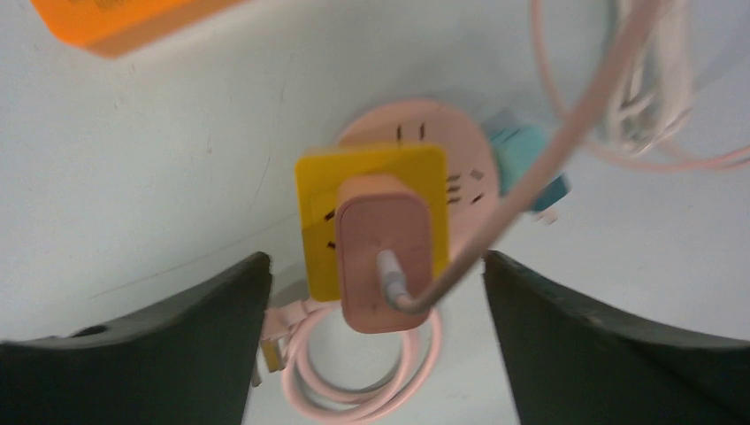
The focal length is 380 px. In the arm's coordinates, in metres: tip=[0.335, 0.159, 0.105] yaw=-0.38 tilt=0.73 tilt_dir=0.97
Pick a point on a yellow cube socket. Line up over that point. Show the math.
Yellow cube socket: at (372, 169)
Where the gripper would land: (348, 216)
Error right in the picture ~ -0.001 m
Error up in the picture ~ 0.034 m
Picture right, in the arm's axes = (cos(yaw), sin(yaw)) = (cos(-0.38), sin(-0.38)) = (0.929, -0.371)
Picture up, in the arm's axes = (-sin(yaw), cos(yaw)) = (0.371, 0.929)
Move = error right * picture right + error up * picture up = -0.001 * (0.929, -0.371) + 0.034 * (0.371, 0.929) = (0.012, 0.032) m
Target = tip + move = (0.335, 0.159) + (0.012, 0.032) = (0.347, 0.191) m
Length of the move = sqrt(0.012**2 + 0.032**2) = 0.034 m
Lined up already (within 0.02 m)? 0.034 >= 0.02, so no
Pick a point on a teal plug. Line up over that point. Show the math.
Teal plug: at (530, 155)
Where the gripper would land: (348, 216)
Error right in the picture ~ 0.096 m
Error up in the picture ~ 0.038 m
Picture right, in the arm's axes = (cos(yaw), sin(yaw)) = (cos(-0.38), sin(-0.38)) = (0.929, -0.371)
Picture up, in the arm's axes = (-sin(yaw), cos(yaw)) = (0.371, 0.929)
Move = error right * picture right + error up * picture up = 0.096 * (0.929, -0.371) + 0.038 * (0.371, 0.929) = (0.103, 0.000) m
Target = tip + move = (0.335, 0.159) + (0.103, 0.000) = (0.438, 0.159) m
Length of the move = sqrt(0.103**2 + 0.000**2) = 0.103 m
Lined up already (within 0.02 m)? 0.103 >= 0.02, so no
